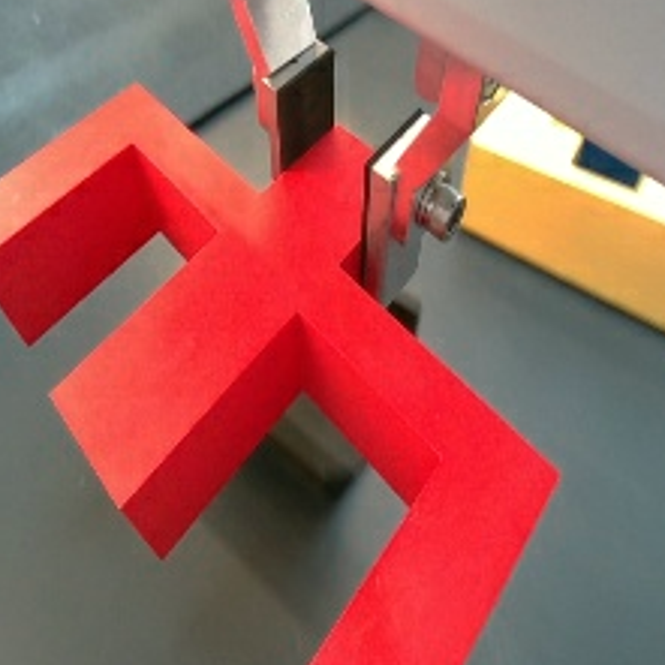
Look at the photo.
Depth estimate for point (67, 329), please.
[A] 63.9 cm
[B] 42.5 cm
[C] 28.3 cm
C
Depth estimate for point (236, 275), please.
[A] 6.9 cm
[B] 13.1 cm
B
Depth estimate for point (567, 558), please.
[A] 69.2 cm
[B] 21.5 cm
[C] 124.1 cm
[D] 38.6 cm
B
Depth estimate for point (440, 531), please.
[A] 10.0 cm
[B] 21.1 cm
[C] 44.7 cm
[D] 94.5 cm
A
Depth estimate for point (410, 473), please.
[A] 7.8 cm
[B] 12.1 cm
B
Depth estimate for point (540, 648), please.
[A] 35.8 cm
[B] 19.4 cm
B
